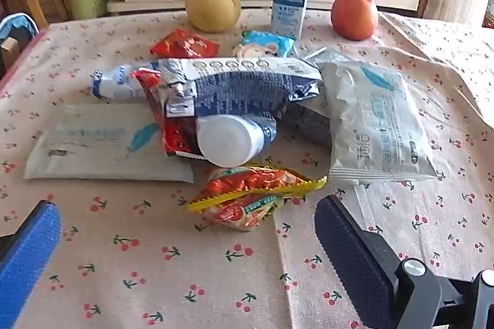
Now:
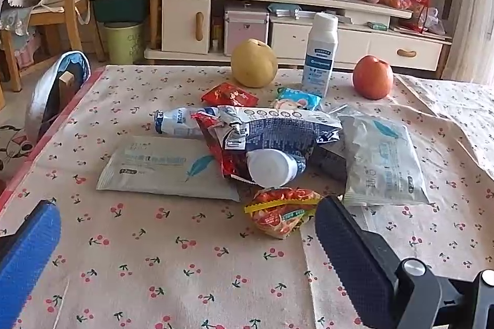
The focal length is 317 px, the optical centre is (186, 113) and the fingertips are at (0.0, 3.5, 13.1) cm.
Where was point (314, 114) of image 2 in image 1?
[286, 61]
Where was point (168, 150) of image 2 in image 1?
[105, 121]
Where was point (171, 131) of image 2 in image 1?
[111, 95]
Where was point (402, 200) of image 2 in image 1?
[404, 174]
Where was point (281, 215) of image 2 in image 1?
[243, 207]
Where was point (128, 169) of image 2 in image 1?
[57, 150]
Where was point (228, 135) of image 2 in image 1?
[169, 98]
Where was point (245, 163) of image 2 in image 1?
[195, 134]
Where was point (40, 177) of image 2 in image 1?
out of view
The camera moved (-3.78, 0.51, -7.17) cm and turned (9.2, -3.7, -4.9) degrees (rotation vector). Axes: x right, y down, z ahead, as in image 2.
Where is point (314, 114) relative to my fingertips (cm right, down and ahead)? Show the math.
In image 1: (286, 61)
Lens distortion: small
Corrected for the turn = (286, 61) rotated by (-9.2, 3.7, 4.9) degrees = (310, 121)
Shift in y = 121 - 114 = 7 px, too small to triangulate
Depth ≈ 34.5 cm
Right of the camera ≈ 14.8 cm
Down from the camera ≈ 0.1 cm
Offset = (right, down, depth) - fingertips = (14.8, 0.1, 34.5) - (0.0, 3.5, 13.1) = (14.8, -3.4, 21.4) cm
Between the fingers? no
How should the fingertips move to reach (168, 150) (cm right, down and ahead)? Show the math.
In image 1: (105, 121)
Lens distortion: small
Corrected for the turn = (105, 121) rotated by (-9.2, 3.7, 4.9) degrees = (123, 166)
Shift in x = 123 - 168 = -45 px
Pixels from centre = 123 - 186 = -63 px
Depth = (focal length · move right - pixels from centre · move ahead) / shift = (317 · (-3.78) - (-63) · (-7.17)) / (-45) = (-1198.26 - 451.71) / (-45) = -1649.97 / (-45) = 36.7 cm
Right of the camera = (x - centre x) · depth / focal length = (168 - 186) · 36.7 / 317 = -2.1 cm
Down from the camera = (y - centre y) · depth / focal length = (150 - 113) · 36.7 / 317 = 4.3 cm
Offset = (right, down, depth) - fingertips = (-2.1, 4.3, 36.7) - (0.0, 3.5, 13.1) = (-2.1, 0.8, 23.6) cm
Between the fingers? no
